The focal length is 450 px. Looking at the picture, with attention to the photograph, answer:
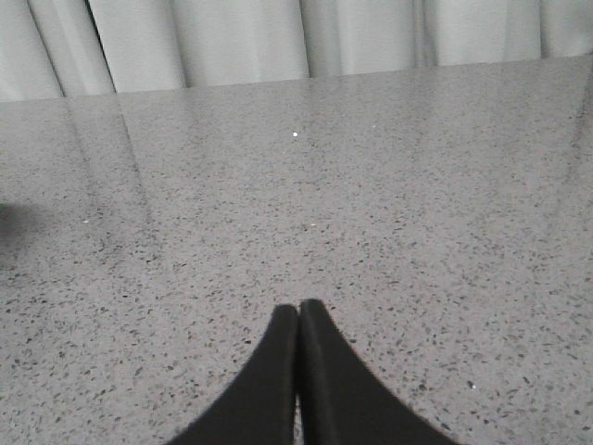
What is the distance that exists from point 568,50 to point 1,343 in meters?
0.633

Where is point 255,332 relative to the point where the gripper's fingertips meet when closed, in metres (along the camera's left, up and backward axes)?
(0.021, -0.022, -0.088)

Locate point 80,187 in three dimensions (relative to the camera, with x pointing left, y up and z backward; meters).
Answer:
(0.175, 0.020, -0.363)

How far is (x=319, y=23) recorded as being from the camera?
0.571 m

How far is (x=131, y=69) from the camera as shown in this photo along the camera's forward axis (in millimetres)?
606

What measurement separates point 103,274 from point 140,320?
0.052 m

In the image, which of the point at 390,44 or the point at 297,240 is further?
the point at 390,44

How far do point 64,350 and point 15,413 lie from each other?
32 mm

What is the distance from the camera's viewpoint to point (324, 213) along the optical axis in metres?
0.291

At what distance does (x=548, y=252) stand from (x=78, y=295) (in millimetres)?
245

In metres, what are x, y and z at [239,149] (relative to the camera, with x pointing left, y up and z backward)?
(0.054, 0.056, -0.401)

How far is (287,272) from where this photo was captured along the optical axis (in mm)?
241

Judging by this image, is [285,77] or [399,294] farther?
[285,77]

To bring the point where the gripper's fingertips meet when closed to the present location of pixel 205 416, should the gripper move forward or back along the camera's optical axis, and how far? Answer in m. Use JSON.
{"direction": "back", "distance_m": 0.049}

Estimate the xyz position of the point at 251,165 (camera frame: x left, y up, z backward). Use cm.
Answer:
(4.0, 3.9, -36.8)

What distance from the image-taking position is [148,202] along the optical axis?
0.328 m

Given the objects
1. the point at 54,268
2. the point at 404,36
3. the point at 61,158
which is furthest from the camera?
the point at 404,36

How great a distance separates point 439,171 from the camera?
326 millimetres

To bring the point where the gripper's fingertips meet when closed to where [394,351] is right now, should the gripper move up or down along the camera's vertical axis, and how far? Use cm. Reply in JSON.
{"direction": "down", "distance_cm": 2.5}

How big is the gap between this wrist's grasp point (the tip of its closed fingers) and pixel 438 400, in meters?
0.079

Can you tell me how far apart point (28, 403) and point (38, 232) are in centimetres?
15.3

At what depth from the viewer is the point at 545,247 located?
0.237 meters

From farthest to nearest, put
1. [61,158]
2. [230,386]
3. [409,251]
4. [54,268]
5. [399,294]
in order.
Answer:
[61,158] → [54,268] → [409,251] → [399,294] → [230,386]

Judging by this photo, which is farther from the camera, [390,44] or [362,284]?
[390,44]

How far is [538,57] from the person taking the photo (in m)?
0.560

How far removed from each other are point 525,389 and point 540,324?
0.122 ft

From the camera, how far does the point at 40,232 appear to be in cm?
30.6
